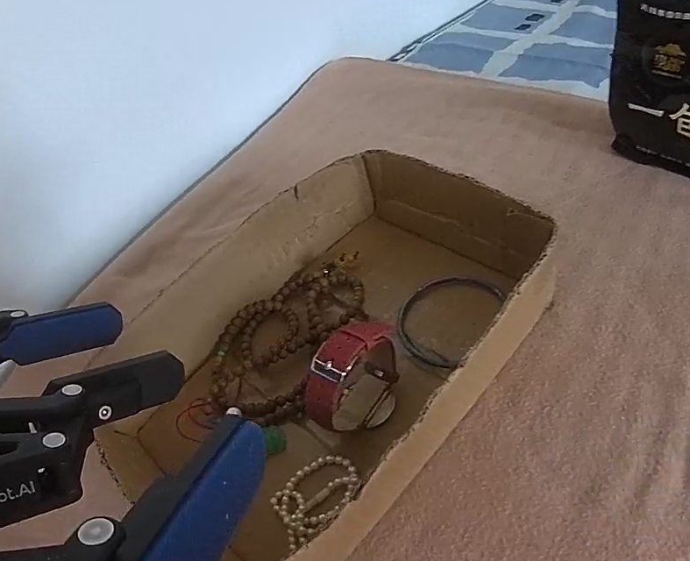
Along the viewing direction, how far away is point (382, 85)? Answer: I'd say 0.564 meters.
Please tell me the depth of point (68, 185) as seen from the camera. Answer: It's 0.428 meters away.
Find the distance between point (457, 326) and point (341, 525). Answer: ~0.153 meters
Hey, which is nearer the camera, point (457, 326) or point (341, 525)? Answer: Pretty sure it's point (341, 525).
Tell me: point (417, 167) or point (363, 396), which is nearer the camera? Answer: Looks like point (363, 396).
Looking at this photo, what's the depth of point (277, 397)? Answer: Around 0.311 meters.
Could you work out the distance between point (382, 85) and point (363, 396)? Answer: Somewhere around 0.388 meters.
